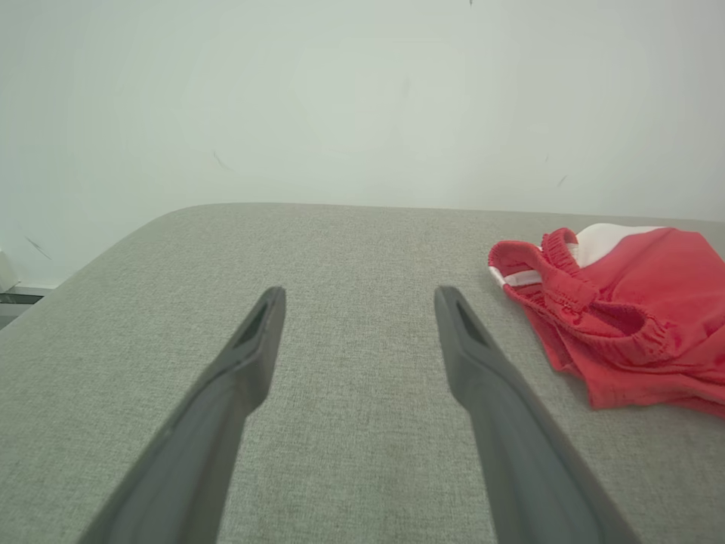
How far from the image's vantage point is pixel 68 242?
0.75 m

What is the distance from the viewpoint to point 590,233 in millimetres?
297

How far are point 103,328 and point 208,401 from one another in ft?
0.89

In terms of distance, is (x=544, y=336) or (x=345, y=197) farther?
(x=345, y=197)

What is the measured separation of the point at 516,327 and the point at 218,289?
0.787 ft

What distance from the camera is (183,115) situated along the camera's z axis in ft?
2.01

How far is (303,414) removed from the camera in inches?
8.27

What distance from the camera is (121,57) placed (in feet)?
1.89

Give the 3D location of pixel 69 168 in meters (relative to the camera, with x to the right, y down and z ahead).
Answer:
(-0.552, -0.196, 0.668)

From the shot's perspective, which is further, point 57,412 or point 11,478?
point 57,412

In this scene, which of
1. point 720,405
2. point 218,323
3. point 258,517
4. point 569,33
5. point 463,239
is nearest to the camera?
point 258,517

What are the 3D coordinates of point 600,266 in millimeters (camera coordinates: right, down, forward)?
(179, -4, 277)

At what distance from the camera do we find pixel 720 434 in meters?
0.20

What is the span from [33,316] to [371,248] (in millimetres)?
309

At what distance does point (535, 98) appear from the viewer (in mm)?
562

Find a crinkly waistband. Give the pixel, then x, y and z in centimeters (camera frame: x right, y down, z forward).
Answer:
(596, 306), at (14.5, 2.1, 22.6)

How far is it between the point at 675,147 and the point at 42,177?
44.07 inches

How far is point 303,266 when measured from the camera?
33.7 centimetres
